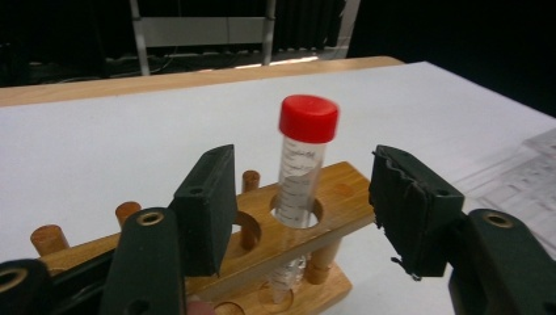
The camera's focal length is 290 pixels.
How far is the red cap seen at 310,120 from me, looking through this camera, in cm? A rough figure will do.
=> 9 cm
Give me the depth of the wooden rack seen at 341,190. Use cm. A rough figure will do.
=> 14 cm
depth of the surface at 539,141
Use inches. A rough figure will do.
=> 9 in
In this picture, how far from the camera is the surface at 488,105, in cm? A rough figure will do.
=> 47 cm
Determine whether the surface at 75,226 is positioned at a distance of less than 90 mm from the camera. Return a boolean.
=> false
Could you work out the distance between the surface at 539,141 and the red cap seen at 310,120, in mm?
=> 247 mm
